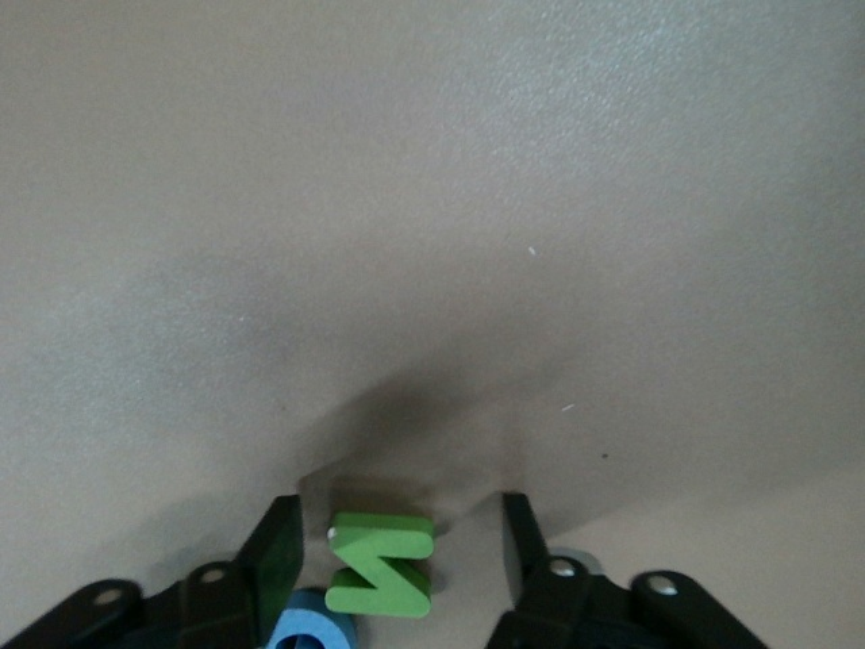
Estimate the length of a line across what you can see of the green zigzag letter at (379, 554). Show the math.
Real span ≈ 3.1 cm
Endpoints: (377, 614), (382, 515)
Span in the image = √((382 − 377)² + (614 − 515)²) = 99 px
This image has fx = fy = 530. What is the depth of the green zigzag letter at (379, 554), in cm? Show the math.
Distance = focal length × real span ÷ span in the image = 530 × 3.1 ÷ 99 = 16.6 cm
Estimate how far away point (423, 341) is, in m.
0.15
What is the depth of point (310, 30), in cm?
13.1
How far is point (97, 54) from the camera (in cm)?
13.5
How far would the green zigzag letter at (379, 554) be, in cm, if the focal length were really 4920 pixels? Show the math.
Distance = focal length × real span ÷ span in the image = 4920 × 3.1 ÷ 99 = 154.1 cm
